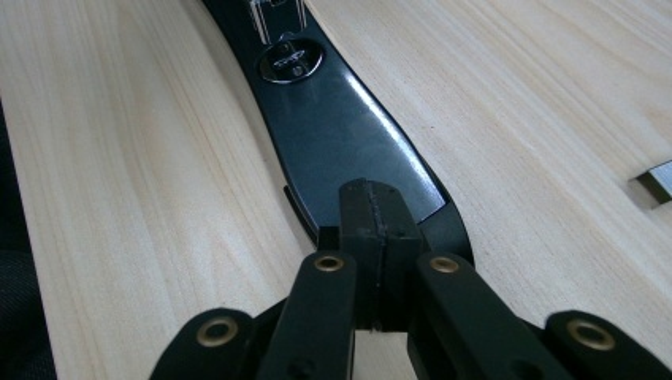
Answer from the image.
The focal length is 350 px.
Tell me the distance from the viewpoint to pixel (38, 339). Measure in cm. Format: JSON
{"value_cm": 15.1}
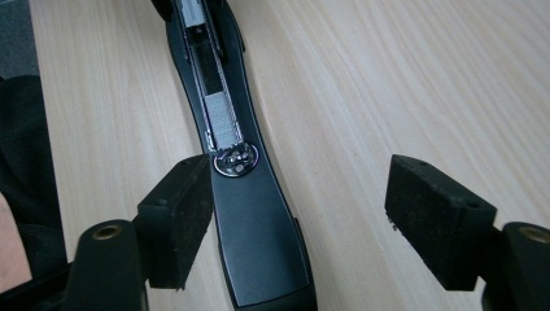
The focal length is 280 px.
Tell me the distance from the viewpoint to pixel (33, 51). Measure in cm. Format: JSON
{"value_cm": 99.3}
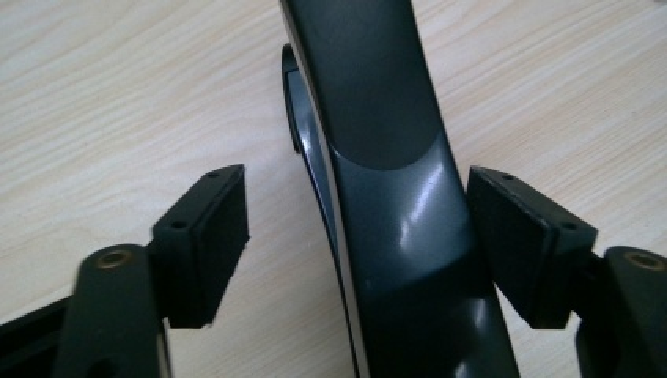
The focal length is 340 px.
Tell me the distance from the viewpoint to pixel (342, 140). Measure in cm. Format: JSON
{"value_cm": 11.0}
